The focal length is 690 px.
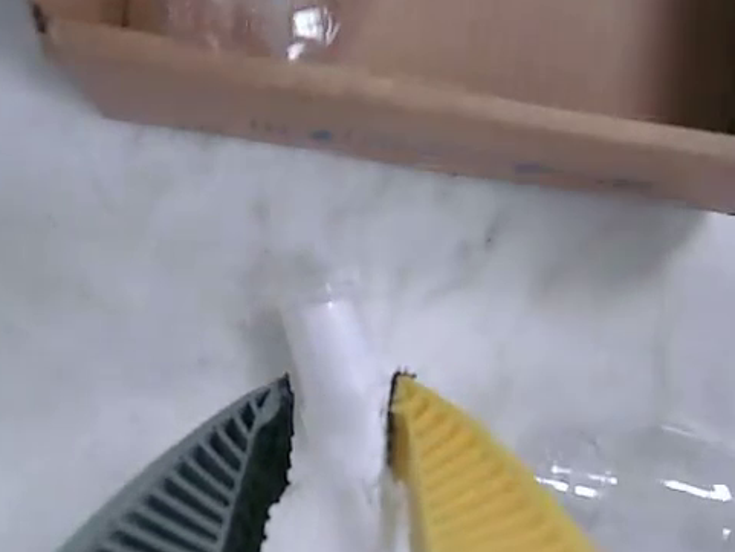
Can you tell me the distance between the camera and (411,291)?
17.0 cm

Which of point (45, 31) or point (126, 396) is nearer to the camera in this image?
point (45, 31)

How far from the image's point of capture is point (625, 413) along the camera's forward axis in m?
0.177

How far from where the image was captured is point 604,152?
0.433ft

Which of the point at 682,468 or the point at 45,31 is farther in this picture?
the point at 682,468

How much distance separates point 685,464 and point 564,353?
0.042 m

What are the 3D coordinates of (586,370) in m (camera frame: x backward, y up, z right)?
(-0.176, -0.024, 0.055)

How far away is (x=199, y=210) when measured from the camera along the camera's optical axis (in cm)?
16.3

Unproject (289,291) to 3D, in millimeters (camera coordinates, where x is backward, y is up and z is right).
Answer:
(-165, -4, -19)

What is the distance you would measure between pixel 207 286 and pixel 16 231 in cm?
4.5

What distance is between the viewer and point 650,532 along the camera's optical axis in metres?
0.175

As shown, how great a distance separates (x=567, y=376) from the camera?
175 mm

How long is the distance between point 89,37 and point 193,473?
6.9 cm

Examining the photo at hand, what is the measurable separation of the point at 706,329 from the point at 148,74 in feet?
0.489

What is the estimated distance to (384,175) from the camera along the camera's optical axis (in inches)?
6.77

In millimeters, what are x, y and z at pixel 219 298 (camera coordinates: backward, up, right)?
(-162, -5, -35)

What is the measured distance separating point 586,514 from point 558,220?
0.242 feet

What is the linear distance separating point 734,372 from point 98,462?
0.160m

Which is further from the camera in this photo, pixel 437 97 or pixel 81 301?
pixel 81 301

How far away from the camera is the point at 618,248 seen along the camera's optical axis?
180mm

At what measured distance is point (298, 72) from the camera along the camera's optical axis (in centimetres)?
11.4
